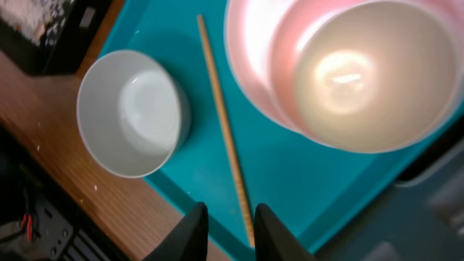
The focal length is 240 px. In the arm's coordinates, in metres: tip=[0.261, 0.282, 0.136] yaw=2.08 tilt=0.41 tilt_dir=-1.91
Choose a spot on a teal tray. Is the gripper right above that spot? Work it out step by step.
Teal tray: pixel (316, 181)
Spot straight below the gripper: (270, 148)
Error right in the image ~ 0.043 m
Error up in the image ~ -0.029 m
Image right, in the arm's axes = (cos(yaw), sin(yaw)) = (cos(2.08), sin(2.08)) = (-0.487, 0.873)
Image up, in the arm's axes = (-sin(yaw), cos(yaw)) = (-0.873, -0.487)
Move = error right * image right + error up * image up = 0.043 * (-0.487, 0.873) + (-0.029) * (-0.873, -0.487) = (0.004, 0.052) m
New position = tip + move = (0.261, 0.282) + (0.004, 0.052) = (0.265, 0.334) m
Length of the move = sqrt(0.004**2 + 0.052**2) = 0.052 m
Lined up (within 0.02 m)? 0.052 >= 0.02, so no
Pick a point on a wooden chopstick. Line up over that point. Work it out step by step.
Wooden chopstick: pixel (204, 33)
Spot straight below the gripper: (270, 148)
Error right in the image ~ -0.070 m
Error up in the image ~ 0.112 m
Image right, in the arm's axes = (cos(yaw), sin(yaw)) = (cos(2.08), sin(2.08)) = (-0.487, 0.873)
Image up, in the arm's axes = (-sin(yaw), cos(yaw)) = (-0.873, -0.487)
Move = error right * image right + error up * image up = -0.070 * (-0.487, 0.873) + 0.112 * (-0.873, -0.487) = (-0.064, -0.116) m
New position = tip + move = (0.261, 0.282) + (-0.064, -0.116) = (0.197, 0.166) m
Length of the move = sqrt((-0.064)**2 + (-0.116)**2) = 0.132 m
Already lined up (within 0.02 m)? 0.132 >= 0.02, so no
